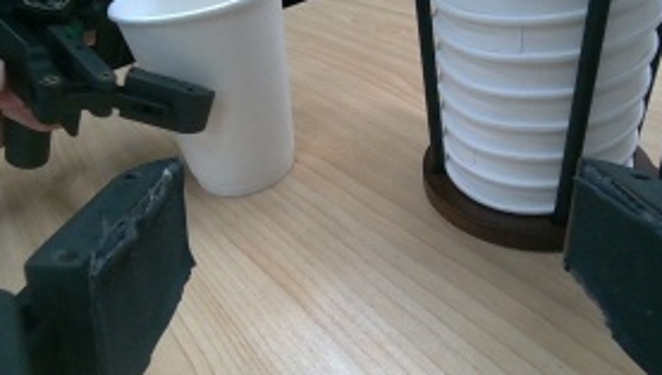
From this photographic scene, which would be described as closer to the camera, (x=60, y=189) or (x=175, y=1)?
(x=175, y=1)

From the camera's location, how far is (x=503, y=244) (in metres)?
0.232

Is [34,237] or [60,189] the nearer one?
[34,237]

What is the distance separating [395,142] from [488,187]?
0.314 feet

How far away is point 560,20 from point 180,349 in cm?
19.0

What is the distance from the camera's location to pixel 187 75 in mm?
245

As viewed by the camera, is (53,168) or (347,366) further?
(53,168)

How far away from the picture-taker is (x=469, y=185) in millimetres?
237

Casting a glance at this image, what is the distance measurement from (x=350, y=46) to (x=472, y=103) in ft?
0.843

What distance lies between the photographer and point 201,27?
228 millimetres

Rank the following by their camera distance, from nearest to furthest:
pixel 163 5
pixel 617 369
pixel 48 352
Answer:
pixel 48 352, pixel 617 369, pixel 163 5

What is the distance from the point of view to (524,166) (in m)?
0.212

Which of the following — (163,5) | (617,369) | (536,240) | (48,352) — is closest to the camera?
(48,352)

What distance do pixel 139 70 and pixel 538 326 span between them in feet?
0.661

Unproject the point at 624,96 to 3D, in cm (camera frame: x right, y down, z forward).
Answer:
(11.1, -3.4, 19.4)

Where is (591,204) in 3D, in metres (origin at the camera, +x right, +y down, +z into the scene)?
(0.043, 0.003, 0.085)

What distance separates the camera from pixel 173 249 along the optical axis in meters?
0.087

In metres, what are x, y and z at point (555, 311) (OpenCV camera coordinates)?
(0.086, 0.047, 0.201)

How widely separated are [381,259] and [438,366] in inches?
2.36

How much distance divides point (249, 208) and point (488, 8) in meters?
0.163

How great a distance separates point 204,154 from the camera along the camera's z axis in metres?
0.279

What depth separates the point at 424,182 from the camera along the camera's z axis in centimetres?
26.5

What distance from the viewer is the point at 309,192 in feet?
0.944
